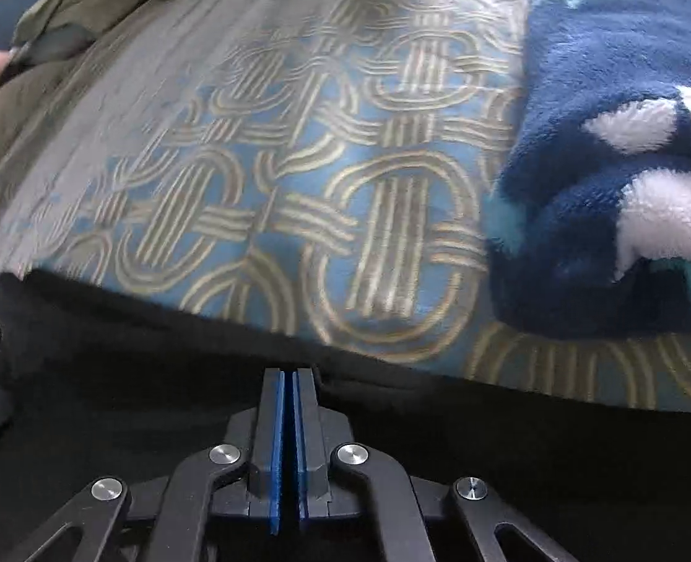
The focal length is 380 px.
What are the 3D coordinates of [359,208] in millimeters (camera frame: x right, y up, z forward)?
(6, 28, 146)

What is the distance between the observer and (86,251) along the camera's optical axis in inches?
7.43

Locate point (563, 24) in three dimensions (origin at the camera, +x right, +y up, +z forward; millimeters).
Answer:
(84, 91, 98)

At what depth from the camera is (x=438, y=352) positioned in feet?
0.37

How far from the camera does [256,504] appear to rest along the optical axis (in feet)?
0.20

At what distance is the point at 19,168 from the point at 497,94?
1.573 feet

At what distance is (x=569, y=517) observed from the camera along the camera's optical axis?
0.07 meters

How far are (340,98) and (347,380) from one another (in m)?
0.14

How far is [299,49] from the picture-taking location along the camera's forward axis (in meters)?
0.22

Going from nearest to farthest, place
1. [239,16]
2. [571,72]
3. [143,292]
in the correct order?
[571,72] < [143,292] < [239,16]

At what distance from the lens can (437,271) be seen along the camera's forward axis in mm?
125

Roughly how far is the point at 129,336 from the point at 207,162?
0.10 meters

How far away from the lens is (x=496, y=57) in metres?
0.17

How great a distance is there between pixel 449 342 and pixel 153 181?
0.18 m

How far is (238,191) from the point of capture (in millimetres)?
170

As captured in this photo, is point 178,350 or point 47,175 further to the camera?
point 47,175

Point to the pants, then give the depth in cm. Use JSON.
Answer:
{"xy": [141, 355], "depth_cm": 12.7}

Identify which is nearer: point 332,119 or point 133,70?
point 332,119

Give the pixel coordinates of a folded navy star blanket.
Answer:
(661, 124)
